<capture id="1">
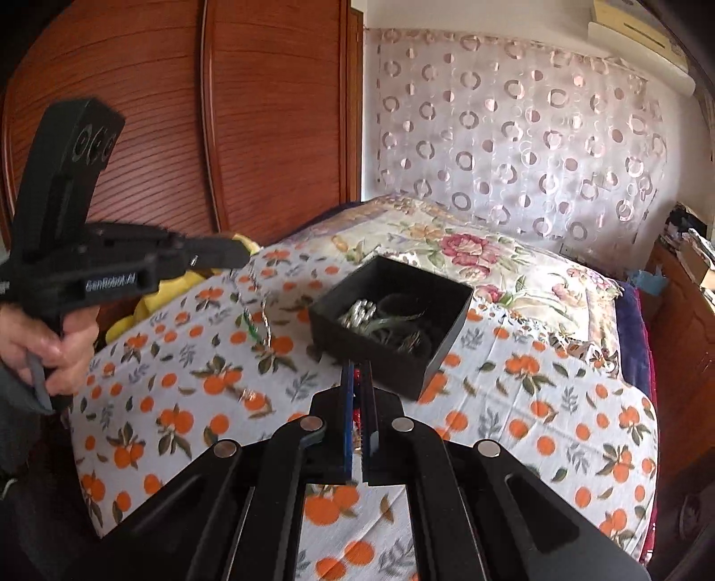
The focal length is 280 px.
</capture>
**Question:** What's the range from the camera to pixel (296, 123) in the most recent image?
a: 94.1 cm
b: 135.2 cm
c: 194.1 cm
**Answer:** a

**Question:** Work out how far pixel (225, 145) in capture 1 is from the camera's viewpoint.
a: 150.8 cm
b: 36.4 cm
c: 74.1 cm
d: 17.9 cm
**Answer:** c

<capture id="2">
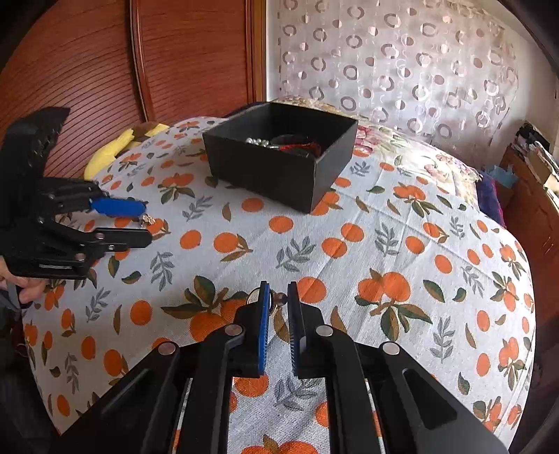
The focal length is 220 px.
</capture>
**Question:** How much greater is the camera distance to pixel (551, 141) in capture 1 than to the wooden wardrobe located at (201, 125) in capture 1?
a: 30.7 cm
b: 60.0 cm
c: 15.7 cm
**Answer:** b

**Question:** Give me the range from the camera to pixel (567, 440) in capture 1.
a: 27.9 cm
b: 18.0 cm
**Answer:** b

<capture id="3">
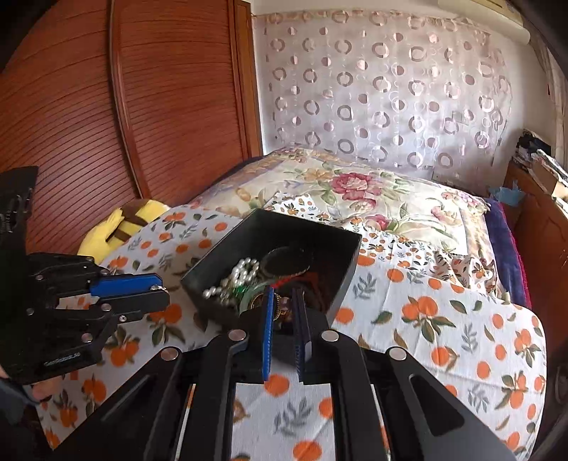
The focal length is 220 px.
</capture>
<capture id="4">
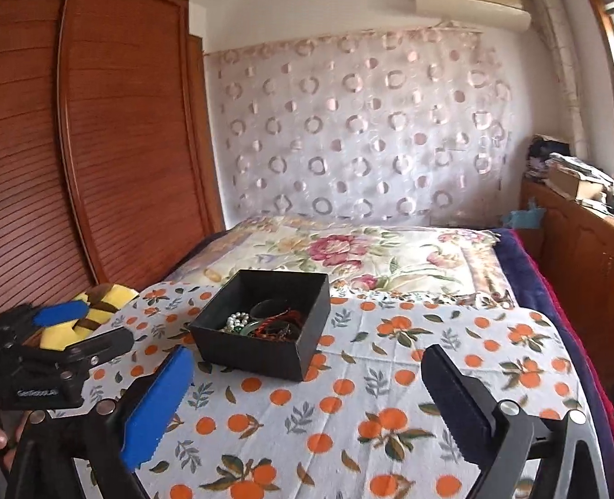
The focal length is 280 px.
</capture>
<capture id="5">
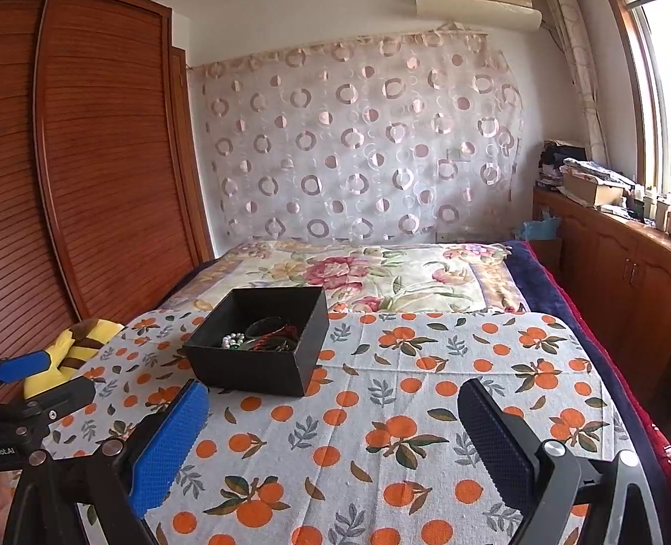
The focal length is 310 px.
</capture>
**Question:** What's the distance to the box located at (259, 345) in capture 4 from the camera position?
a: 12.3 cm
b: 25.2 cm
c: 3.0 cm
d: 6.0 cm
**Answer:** b

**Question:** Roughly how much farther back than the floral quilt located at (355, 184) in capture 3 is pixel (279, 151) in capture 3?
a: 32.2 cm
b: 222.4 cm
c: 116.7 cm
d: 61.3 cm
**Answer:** a

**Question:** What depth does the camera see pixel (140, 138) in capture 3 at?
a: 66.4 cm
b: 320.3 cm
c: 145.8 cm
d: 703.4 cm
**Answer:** a

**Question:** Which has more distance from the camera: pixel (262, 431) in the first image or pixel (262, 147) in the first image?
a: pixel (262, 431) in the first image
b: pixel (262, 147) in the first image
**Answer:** b

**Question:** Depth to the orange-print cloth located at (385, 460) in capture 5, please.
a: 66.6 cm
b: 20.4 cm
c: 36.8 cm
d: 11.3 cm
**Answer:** b

